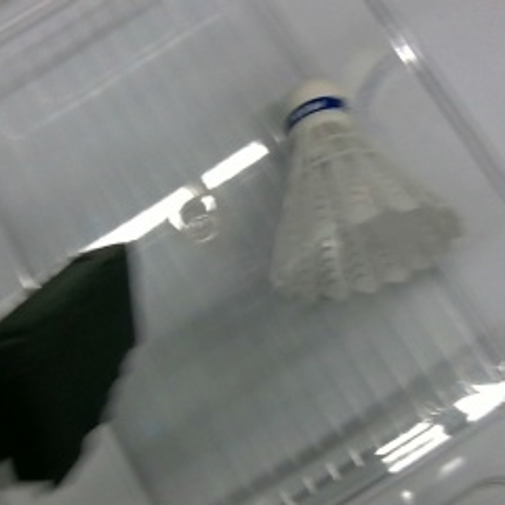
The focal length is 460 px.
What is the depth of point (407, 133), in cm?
19.3
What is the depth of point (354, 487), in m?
0.177
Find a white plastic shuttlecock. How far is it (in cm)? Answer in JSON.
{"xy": [369, 230], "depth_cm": 18.8}
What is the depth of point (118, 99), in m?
0.201
